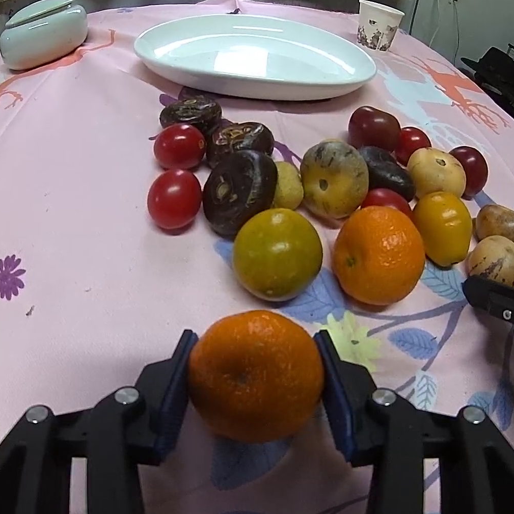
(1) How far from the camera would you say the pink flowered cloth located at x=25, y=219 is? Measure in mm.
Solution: 150 mm.
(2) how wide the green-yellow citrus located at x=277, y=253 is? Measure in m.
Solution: 0.038 m.
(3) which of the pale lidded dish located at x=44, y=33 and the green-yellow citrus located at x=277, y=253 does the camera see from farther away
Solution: The pale lidded dish.
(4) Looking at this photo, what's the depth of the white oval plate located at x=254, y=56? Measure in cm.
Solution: 30.2 cm.
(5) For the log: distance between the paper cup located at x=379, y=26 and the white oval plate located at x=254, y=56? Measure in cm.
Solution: 21.9 cm.
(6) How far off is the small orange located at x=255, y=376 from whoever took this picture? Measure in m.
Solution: 0.086 m.
